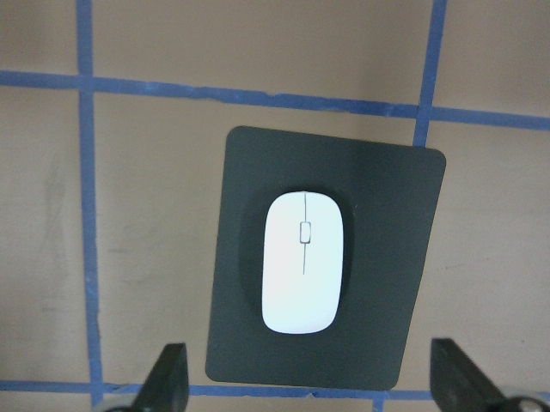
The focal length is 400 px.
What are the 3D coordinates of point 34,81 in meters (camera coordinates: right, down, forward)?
(-0.169, -0.088, 0.279)

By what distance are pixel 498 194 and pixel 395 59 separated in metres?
0.140

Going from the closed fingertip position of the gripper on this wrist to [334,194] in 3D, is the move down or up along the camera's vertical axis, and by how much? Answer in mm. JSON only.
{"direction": "up", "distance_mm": 68}

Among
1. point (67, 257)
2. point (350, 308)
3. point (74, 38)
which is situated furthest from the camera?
point (350, 308)

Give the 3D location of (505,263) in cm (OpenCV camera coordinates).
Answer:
(19.7, 4.8, 34.2)

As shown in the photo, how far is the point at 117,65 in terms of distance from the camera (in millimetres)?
281

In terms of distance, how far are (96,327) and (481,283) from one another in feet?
1.068

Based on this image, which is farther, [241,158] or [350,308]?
[350,308]

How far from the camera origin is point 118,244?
0.309 m

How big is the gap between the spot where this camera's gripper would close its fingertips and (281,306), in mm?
154

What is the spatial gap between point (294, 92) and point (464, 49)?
0.132 metres

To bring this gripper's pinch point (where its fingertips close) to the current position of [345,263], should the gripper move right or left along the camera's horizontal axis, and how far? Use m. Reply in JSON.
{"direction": "right", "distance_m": 0.045}

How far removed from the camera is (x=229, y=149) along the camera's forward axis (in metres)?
0.301

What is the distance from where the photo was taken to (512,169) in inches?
12.73

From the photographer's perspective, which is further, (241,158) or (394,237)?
(394,237)

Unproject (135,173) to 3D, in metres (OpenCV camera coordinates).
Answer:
(-0.105, -0.025, 0.298)

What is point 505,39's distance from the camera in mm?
299

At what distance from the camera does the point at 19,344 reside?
0.321 metres

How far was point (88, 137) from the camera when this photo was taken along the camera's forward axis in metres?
0.290

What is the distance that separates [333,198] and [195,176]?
10.9 centimetres

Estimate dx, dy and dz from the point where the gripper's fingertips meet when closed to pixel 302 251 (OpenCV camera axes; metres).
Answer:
(0.008, -0.024, 0.144)

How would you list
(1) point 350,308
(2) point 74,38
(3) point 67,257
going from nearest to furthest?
1. (2) point 74,38
2. (3) point 67,257
3. (1) point 350,308

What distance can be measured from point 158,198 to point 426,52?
0.229m

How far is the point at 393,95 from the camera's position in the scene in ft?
0.991

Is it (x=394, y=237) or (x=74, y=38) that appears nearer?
(x=74, y=38)

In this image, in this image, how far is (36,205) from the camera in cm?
29.6

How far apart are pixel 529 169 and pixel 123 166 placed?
32.2 cm
